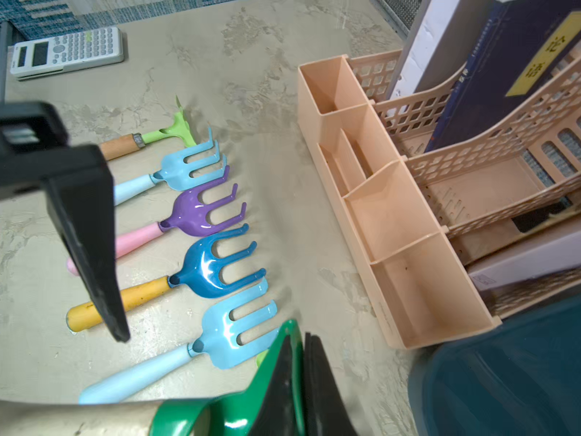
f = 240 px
the spot at pixel <295, 64> z distance from camera (centimetres) = 46.8
the spot at pixel <224, 228> depth (from camera) (centimetres) = 33.3
measured depth of the spot at pixel <421, 67> (centimetres) = 29.9
